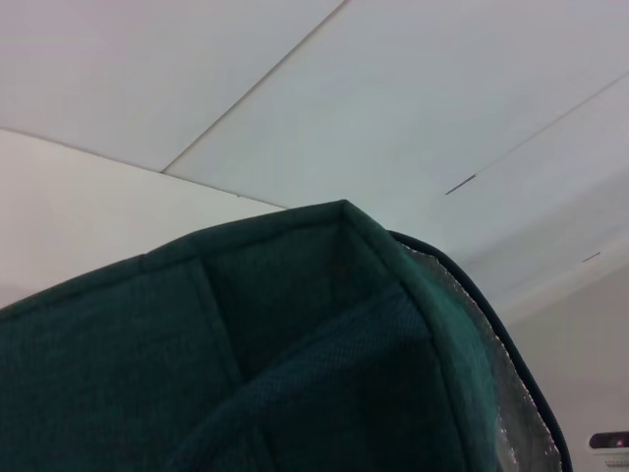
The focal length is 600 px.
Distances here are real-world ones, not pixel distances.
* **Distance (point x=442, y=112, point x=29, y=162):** 0.37 metres
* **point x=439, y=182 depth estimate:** 0.72 metres
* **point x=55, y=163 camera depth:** 0.42 metres
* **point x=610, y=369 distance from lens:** 1.64 metres
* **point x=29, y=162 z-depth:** 0.40 metres
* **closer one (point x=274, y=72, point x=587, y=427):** Point x=274, y=72
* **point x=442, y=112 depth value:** 0.58 metres
